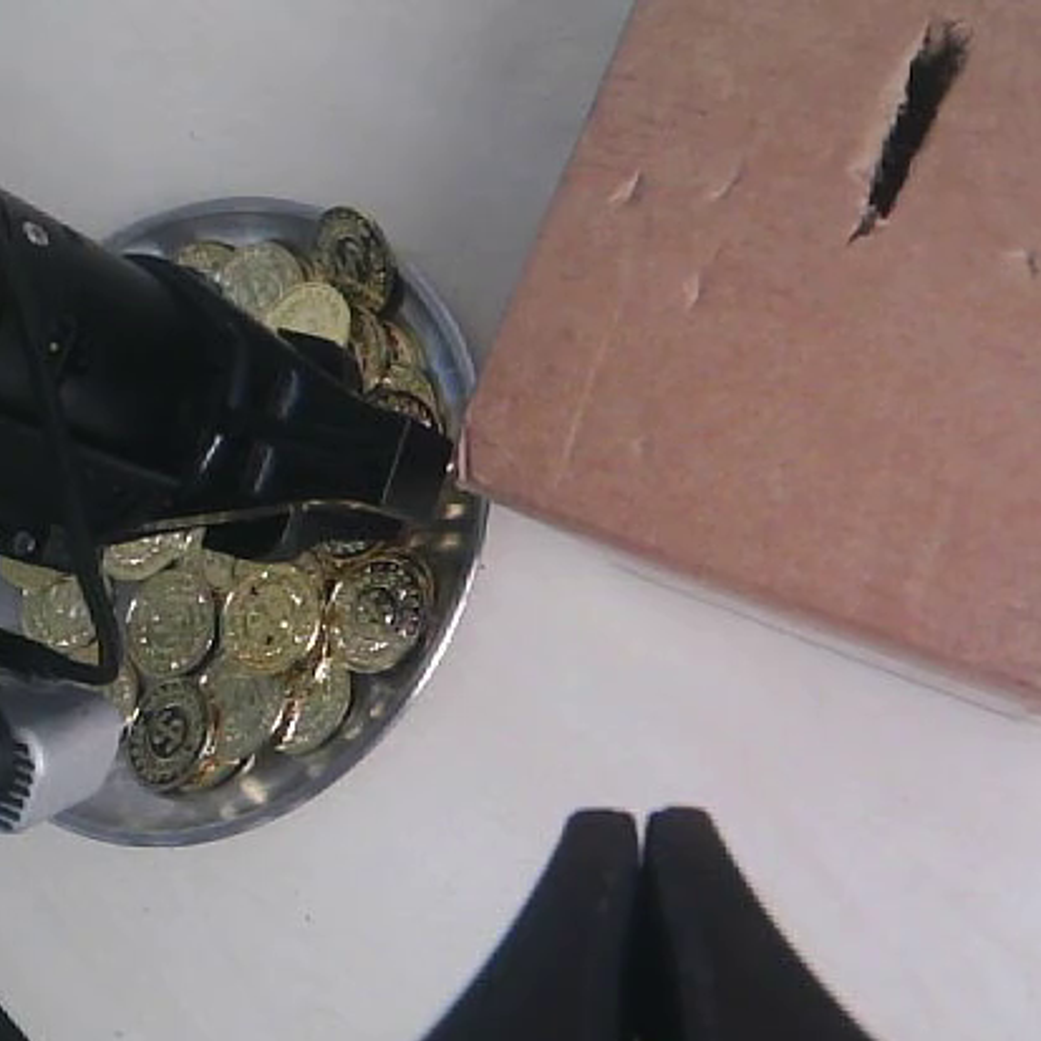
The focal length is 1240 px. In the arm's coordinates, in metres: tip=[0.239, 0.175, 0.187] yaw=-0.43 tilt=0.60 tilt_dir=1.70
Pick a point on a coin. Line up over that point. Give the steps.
Coin: pixel (175, 606)
Where the gripper would land: (907, 806)
Offset right in the picture ~ -0.225 m
Offset up in the picture ~ 0.055 m
Picture right, in the arm's axes = (cos(yaw), sin(yaw)) = (cos(-0.43), sin(-0.43)) = (0.909, -0.417)
Picture up, in the arm's axes = (-sin(yaw), cos(yaw)) = (0.417, 0.909)
Move = offset right * picture right + offset up * picture up = -0.225 * (0.909, -0.417) + 0.055 * (0.417, 0.909) = (-0.182, 0.144) m
Goal = tip + move = (0.239, 0.175) + (-0.182, 0.144) = (0.057, 0.319) m
Length of the move = sqrt((-0.182)**2 + 0.144**2) = 0.232 m
Lined up before moving (within 0.02 m)? 0.232 >= 0.02, so no
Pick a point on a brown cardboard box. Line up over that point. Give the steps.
Brown cardboard box: pixel (943, 434)
Where the gripper would land: (907, 806)
Offset right in the picture ~ 0.020 m
Offset up in the picture ~ 0.072 m
Picture right, in the arm's axes = (cos(yaw), sin(yaw)) = (cos(-0.43), sin(-0.43)) = (0.909, -0.417)
Picture up, in the arm's axes = (-sin(yaw), cos(yaw)) = (0.417, 0.909)
Move = offset right * picture right + offset up * picture up = 0.020 * (0.909, -0.417) + 0.072 * (0.417, 0.909) = (0.048, 0.057) m
Goal = tip + move = (0.239, 0.175) + (0.048, 0.057) = (0.287, 0.232) m
Length of the move = sqrt(0.048**2 + 0.057**2) = 0.075 m
Lined up before moving (within 0.02 m)? 0.075 >= 0.02, so no
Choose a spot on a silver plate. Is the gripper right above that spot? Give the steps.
Silver plate: pixel (124, 812)
Where the gripper would land: (907, 806)
Offset right in the picture ~ -0.237 m
Offset up in the picture ~ -0.009 m
Picture right, in the arm's axes = (cos(yaw), sin(yaw)) = (cos(-0.43), sin(-0.43)) = (0.909, -0.417)
Picture up, in the arm's axes = (-sin(yaw), cos(yaw)) = (0.417, 0.909)
Move = offset right * picture right + offset up * picture up = -0.237 * (0.909, -0.417) + (-0.009) * (0.417, 0.909) = (-0.219, 0.091) m
Goal = tip + move = (0.239, 0.175) + (-0.219, 0.091) = (0.020, 0.266) m
Length of the move = sqrt((-0.219)**2 + 0.091**2) = 0.237 m
Lined up (within 0.02 m)? 0.237 >= 0.02, so no
